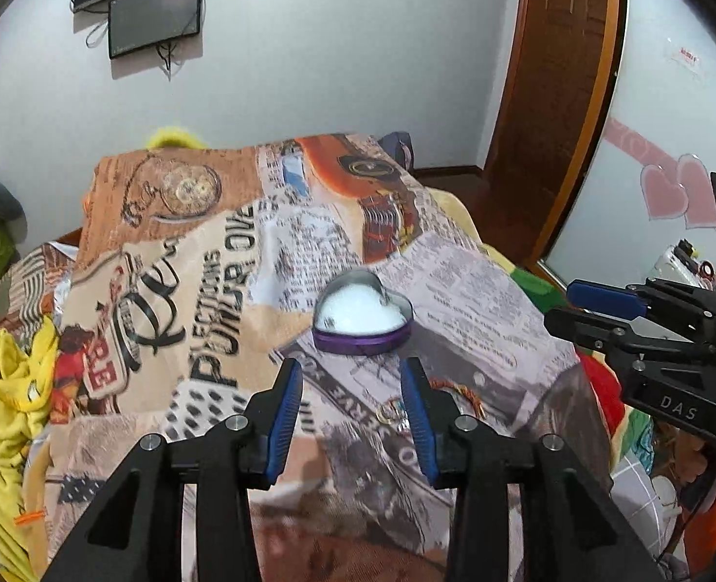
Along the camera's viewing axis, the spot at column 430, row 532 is 146 millimetres out.
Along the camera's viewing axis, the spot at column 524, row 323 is 316 millimetres out.
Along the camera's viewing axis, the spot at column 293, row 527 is 145 millimetres out.
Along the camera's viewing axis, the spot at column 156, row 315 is 292 millimetres out.
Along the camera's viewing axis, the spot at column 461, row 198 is 1824 millimetres out.
